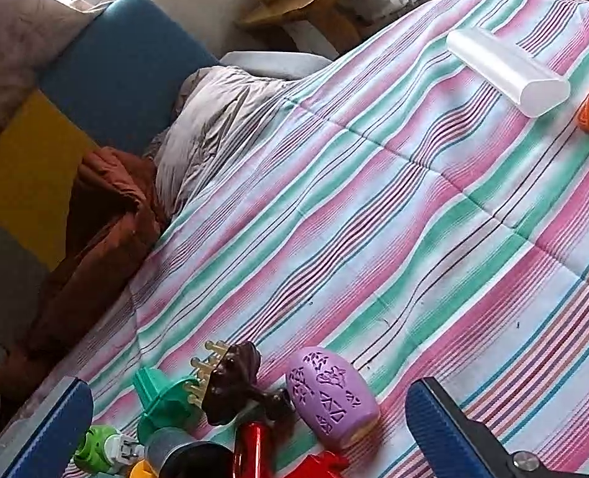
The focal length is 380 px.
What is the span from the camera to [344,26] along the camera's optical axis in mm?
821

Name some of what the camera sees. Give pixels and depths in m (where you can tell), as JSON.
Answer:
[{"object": "clear case", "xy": [508, 72]}, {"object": "striped bedspread", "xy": [474, 230], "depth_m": 0.251}]

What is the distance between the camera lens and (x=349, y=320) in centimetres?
27.4

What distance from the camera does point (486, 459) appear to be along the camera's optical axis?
66 mm

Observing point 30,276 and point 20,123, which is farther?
point 30,276

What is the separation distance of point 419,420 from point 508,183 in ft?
0.72

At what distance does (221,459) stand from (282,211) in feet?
0.82

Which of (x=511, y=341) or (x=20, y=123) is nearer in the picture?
(x=511, y=341)

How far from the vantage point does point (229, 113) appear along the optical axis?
2.000 ft

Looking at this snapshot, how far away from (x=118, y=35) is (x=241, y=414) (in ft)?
3.14

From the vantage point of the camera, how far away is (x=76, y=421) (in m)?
0.09

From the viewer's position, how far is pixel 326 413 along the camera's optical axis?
0.21 meters

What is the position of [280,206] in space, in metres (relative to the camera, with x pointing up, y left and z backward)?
(0.035, 0.014, -0.405)

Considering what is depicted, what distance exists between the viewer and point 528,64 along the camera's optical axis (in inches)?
10.32

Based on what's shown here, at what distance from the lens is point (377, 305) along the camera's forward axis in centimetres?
26.5

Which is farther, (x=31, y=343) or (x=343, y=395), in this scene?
(x=31, y=343)

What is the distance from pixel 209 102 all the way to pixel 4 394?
0.67 meters

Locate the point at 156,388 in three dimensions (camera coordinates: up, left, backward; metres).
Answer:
(-0.138, 0.125, -0.315)
